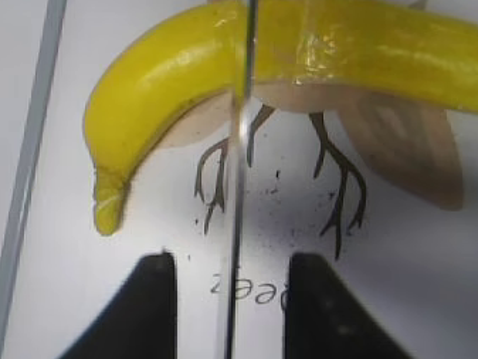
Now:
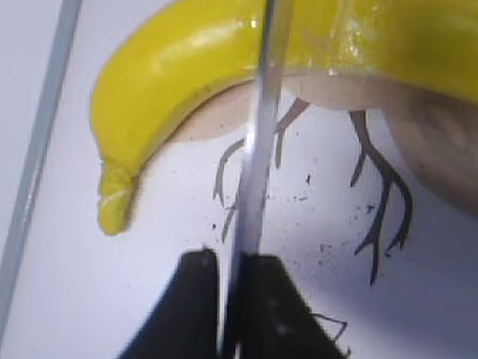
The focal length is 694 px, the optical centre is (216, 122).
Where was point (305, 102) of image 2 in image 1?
[271, 108]
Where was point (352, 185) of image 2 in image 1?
[315, 176]
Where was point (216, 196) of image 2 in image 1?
[197, 194]
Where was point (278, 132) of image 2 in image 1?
[249, 135]
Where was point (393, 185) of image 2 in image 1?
[350, 174]
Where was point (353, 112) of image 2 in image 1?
[313, 114]
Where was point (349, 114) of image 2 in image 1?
[309, 116]
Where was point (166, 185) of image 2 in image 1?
[152, 187]
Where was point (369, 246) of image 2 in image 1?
[332, 227]
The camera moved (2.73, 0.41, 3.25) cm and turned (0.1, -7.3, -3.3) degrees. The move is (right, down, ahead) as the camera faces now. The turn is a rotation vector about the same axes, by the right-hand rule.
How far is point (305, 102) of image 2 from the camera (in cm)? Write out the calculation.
Match in image 1: (271, 108)
Lens distortion: small
Without the rotation = (271, 108) rotated by (-0.1, 7.3, 3.3) degrees = (362, 115)
Shift in x = 362 - 305 = 57 px
Pixels from centre = 362 - 216 = 146 px
Depth = (focal length * move right - pixels from centre * move ahead) / shift = (694 * 2.73 - 146 * 3.25) / 57 = (1894.62 - 474.5) / 57 = 1420.12 / 57 = 24.9 cm
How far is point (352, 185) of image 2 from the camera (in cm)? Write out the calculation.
Match in image 1: (315, 176)
Lens distortion: small
Without the rotation = (315, 176) rotated by (-0.1, 7.3, 3.3) degrees = (404, 187)
Shift in x = 404 - 352 = 52 px
Pixels from centre = 404 - 216 = 188 px
Depth = (focal length * move right - pixels from centre * move ahead) / shift = (694 * 2.73 - 188 * 3.25) / 52 = (1894.62 - 611) / 52 = 1283.62 / 52 = 24.7 cm
